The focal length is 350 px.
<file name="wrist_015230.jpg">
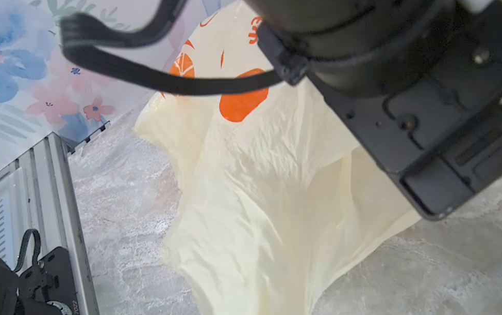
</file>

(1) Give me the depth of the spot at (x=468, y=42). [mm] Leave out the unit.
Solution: 123
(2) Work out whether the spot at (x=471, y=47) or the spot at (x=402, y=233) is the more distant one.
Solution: spot at (x=402, y=233)
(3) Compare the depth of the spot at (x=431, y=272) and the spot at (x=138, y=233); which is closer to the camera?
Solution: spot at (x=431, y=272)
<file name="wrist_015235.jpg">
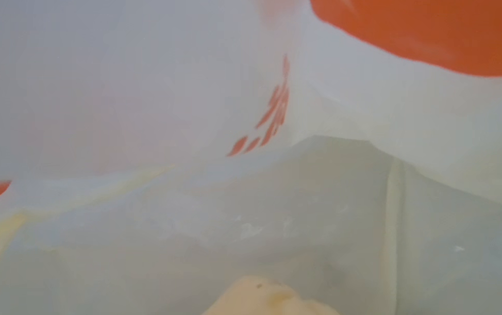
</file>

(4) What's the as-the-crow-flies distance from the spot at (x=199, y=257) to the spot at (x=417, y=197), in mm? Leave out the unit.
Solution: 137
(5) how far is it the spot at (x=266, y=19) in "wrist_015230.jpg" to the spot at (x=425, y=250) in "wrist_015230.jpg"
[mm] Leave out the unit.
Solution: 263
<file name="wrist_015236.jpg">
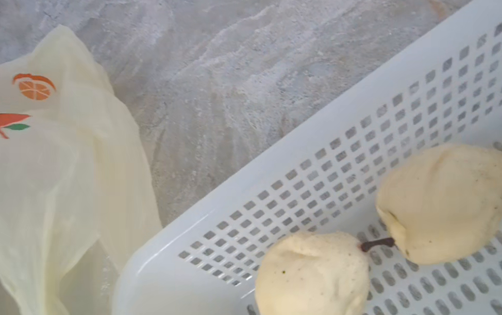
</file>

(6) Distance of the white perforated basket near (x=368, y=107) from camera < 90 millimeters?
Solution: no
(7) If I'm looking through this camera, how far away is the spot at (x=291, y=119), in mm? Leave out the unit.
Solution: 329
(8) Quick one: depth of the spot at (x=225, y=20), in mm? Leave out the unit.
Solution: 394
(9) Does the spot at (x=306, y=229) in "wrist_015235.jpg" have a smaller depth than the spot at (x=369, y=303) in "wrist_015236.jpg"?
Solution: yes
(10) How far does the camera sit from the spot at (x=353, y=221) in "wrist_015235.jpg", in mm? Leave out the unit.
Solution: 201
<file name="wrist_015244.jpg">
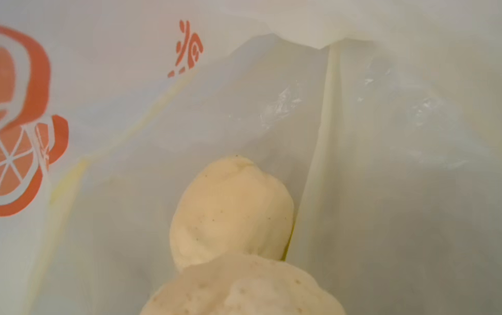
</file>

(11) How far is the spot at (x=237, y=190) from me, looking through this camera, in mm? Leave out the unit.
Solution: 180
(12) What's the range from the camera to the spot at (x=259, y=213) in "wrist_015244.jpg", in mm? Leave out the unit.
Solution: 172
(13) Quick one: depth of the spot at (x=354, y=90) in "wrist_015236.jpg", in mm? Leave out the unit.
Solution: 201
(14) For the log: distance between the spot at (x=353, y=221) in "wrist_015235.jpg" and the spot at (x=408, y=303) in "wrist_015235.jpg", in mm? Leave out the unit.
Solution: 52
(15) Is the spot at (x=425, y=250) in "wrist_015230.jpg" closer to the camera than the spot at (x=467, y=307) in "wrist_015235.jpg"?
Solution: no
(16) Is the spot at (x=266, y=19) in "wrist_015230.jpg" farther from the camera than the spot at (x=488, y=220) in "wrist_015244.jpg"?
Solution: no
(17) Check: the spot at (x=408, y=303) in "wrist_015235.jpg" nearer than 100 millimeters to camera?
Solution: no
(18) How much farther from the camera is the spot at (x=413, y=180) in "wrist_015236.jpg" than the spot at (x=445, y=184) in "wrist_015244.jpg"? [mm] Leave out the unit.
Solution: 46
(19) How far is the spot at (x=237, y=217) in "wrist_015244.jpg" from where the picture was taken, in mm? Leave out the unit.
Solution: 170
